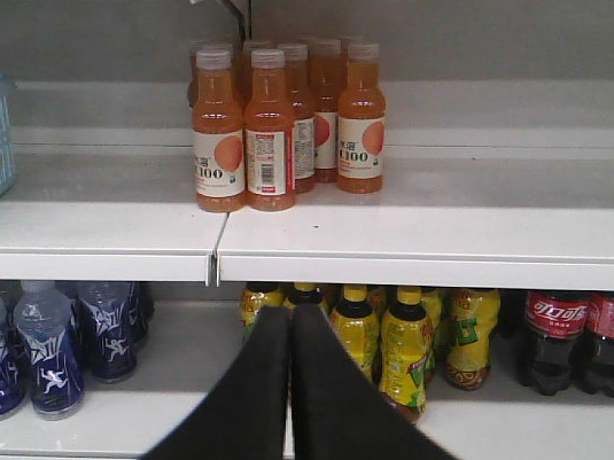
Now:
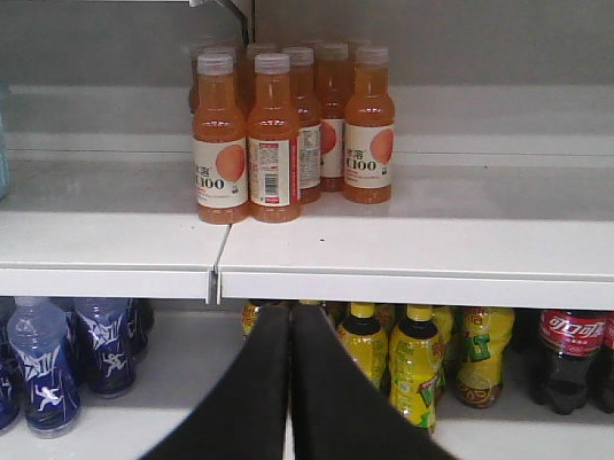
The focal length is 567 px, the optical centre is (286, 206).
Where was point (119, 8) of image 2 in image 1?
[120, 6]
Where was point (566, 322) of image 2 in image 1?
[550, 306]
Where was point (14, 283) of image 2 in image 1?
[21, 267]
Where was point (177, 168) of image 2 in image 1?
[177, 160]
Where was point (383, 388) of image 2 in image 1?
[375, 372]
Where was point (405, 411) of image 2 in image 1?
[396, 390]
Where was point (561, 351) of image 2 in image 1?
[546, 334]
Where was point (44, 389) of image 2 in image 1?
[49, 372]
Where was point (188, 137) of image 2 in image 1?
[188, 130]
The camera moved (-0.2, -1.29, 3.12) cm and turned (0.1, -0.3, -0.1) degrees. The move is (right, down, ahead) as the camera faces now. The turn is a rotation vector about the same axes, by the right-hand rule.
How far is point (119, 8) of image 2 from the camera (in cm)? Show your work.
Match in image 1: (120, 6)
Lens distortion: small
With the camera's turn undone = (120, 6) rotated by (-0.1, 0.3, 0.1) degrees = (124, 7)
Parallax in x = 124 − 119 = 5 px, too small to triangulate
Depth ≈ 82.5 cm
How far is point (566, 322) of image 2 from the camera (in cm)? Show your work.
Match in image 1: (550, 306)
Lens distortion: small
With the camera's turn undone = (550, 306) rotated by (-0.1, 0.3, 0.1) degrees = (554, 308)
Parallax in y = 308 − 322 = -14 px
Pixels from centre = 308 − 206 = 102 px
Depth = (focal length × move down − pixels from centre × move ahead) ÷ parallax = (567 × (-1.29) − 102 × 3.12) ÷ (-14) = (-731.43 − 318.24) ÷ (-14) = -1049.67 ÷ (-14) = 75.0 cm
